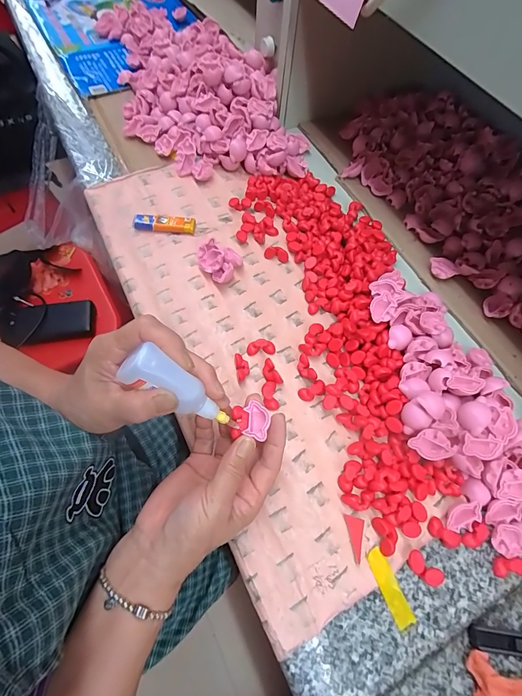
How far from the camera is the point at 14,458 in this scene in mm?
226

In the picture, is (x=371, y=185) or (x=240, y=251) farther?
(x=371, y=185)

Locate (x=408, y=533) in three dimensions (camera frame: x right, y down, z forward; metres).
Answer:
(0.132, 0.167, 0.317)

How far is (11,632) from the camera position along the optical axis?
18.6 centimetres

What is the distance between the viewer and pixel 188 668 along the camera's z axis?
0.861 metres

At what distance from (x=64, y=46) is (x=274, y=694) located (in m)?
1.459

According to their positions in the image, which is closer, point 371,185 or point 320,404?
point 320,404

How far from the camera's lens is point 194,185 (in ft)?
1.704

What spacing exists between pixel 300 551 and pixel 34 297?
0.669 meters

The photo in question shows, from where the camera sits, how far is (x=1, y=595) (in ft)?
0.626

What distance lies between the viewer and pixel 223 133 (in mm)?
512

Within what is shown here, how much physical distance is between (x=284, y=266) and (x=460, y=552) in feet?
1.179

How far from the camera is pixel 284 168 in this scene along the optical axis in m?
0.524

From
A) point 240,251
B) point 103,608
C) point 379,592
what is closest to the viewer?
point 103,608

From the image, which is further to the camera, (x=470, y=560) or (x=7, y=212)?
(x=7, y=212)

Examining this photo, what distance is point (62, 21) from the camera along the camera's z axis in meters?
0.752

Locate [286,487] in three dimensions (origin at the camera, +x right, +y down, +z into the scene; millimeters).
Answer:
(25, 134, 338)

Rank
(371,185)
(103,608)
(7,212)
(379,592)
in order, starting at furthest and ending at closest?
(7,212) > (371,185) > (379,592) > (103,608)

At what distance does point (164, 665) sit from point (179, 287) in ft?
3.213

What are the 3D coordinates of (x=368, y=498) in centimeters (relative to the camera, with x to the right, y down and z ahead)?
(9.9, 13.8, 32.5)

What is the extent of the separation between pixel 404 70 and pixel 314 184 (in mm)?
236

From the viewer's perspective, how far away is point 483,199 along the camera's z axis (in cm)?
49.8

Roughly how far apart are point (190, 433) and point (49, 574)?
0.159 meters
